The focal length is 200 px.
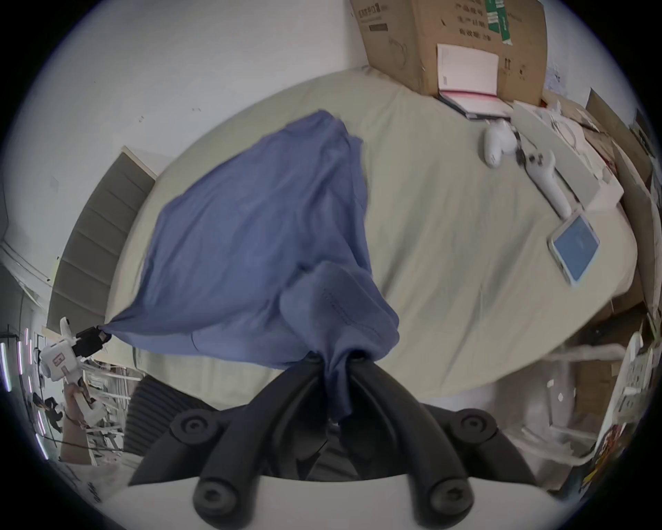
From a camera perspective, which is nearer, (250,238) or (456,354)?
(456,354)

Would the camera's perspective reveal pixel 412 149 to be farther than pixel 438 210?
Yes

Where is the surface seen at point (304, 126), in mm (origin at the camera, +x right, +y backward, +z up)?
(-61, -372, 318)

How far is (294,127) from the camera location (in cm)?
37.8

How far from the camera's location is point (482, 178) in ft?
0.718

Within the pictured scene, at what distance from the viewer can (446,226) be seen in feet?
0.685

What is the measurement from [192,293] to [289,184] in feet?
0.815

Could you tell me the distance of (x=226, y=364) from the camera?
0.224 metres

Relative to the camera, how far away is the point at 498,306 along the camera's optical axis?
0.155 meters

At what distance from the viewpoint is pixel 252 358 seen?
0.668 ft

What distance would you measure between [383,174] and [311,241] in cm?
15.2

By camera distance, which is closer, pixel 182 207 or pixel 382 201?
pixel 382 201

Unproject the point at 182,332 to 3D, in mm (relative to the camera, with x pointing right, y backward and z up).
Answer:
(-245, -251, -111)

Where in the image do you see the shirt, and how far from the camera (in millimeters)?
(250, 222), 293 millimeters

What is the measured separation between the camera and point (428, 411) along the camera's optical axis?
50mm

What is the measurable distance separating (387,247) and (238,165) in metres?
0.401

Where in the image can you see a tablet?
(575, 247)

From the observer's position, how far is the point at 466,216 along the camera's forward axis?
0.205 metres

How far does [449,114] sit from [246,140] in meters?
0.555
